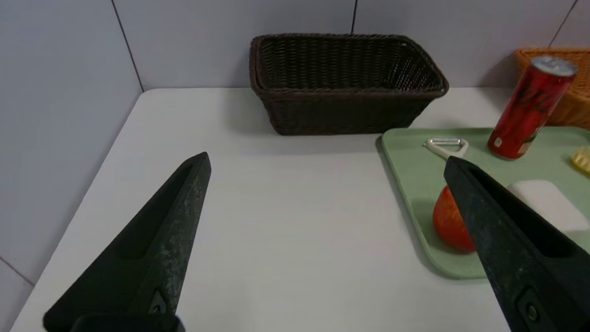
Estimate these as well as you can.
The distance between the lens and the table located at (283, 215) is 16in.
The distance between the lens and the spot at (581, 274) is 3in.
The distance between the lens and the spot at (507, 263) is 3in.
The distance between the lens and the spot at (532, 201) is 15in.
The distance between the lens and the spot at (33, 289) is 13in.
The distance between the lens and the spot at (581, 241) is 15in.
